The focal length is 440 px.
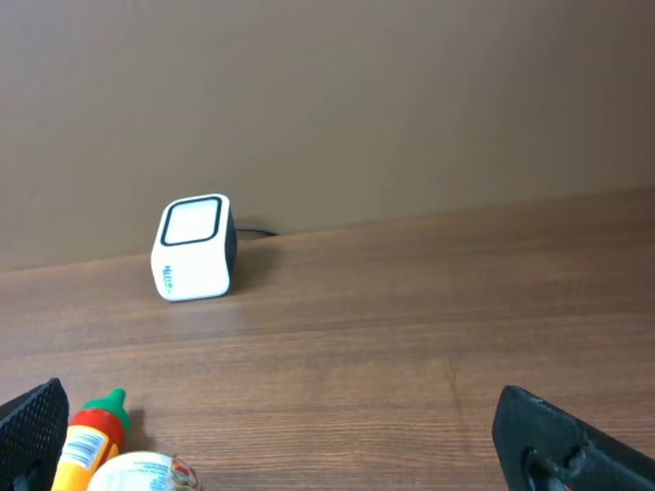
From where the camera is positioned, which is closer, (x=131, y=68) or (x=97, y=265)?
(x=131, y=68)

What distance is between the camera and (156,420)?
0.345 m

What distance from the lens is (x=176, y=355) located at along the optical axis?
420 mm

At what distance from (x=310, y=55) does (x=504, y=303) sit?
0.356m

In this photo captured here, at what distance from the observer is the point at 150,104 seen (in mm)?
560

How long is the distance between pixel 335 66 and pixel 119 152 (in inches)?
12.36

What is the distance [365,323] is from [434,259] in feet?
0.453

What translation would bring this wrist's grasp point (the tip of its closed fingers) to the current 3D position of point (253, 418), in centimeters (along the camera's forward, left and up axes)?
(24.3, 4.8, -9.9)

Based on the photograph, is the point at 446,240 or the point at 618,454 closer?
the point at 618,454

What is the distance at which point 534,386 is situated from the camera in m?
0.338

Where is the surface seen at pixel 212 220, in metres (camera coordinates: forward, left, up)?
(0.524, 0.140, 0.030)

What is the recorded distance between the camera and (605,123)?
581 mm

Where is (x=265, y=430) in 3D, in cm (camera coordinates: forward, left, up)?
(32.5, 4.7, -13.7)

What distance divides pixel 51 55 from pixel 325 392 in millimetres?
533

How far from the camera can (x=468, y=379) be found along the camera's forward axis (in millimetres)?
350

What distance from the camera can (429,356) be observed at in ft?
1.242

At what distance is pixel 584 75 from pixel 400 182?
0.798 ft

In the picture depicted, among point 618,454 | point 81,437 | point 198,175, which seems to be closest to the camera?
point 618,454

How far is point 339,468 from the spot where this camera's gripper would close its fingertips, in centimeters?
22.8

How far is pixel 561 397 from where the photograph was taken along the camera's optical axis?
0.325m

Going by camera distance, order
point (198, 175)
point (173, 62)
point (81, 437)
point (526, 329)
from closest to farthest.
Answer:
point (81, 437)
point (526, 329)
point (173, 62)
point (198, 175)

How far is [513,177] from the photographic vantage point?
24.11 inches

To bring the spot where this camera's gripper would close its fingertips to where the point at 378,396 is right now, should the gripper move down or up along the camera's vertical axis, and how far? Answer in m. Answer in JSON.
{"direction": "down", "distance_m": 0.081}

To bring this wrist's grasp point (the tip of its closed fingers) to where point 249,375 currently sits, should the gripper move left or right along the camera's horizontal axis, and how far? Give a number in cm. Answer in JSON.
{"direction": "left", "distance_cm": 5.9}

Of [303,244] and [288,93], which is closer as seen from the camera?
[288,93]

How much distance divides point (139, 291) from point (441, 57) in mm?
472

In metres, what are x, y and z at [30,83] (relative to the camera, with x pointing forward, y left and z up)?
(0.545, 0.393, 0.215)
